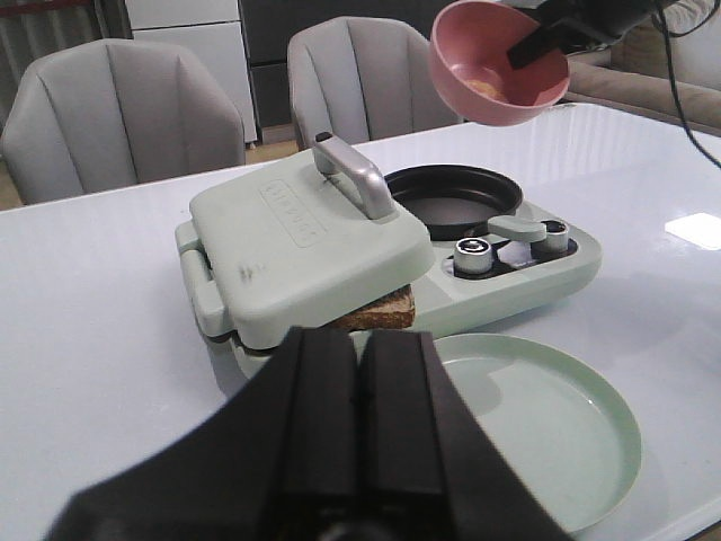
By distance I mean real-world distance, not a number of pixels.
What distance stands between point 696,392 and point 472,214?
0.265 meters

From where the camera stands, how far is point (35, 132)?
3.747 ft

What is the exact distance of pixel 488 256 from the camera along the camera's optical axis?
48.0 cm

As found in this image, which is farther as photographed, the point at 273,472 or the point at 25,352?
the point at 25,352

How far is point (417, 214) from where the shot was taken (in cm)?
60.9

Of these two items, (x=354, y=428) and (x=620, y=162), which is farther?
(x=620, y=162)

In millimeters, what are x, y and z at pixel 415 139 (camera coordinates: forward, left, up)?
(1023, -99, 197)

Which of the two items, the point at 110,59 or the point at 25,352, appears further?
the point at 110,59

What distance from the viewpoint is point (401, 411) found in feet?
0.280

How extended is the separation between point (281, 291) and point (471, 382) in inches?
6.69

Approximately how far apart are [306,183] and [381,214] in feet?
0.383

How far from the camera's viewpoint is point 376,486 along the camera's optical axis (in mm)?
70

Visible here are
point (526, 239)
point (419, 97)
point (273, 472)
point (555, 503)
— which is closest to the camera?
point (273, 472)

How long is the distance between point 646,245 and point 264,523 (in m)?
0.661

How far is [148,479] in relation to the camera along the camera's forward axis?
0.215 feet

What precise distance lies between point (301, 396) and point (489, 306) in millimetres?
396

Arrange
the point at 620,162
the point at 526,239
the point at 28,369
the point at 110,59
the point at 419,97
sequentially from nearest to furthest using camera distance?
the point at 526,239 < the point at 28,369 < the point at 620,162 < the point at 110,59 < the point at 419,97

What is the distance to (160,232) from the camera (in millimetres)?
727

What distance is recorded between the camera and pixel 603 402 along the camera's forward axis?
405mm

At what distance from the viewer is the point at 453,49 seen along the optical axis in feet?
1.766

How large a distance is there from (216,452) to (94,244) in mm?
717

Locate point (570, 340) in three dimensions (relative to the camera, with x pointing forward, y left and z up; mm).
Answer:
(490, -184, -84)

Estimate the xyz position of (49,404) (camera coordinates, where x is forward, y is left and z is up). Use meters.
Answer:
(0.456, 0.256, -0.130)
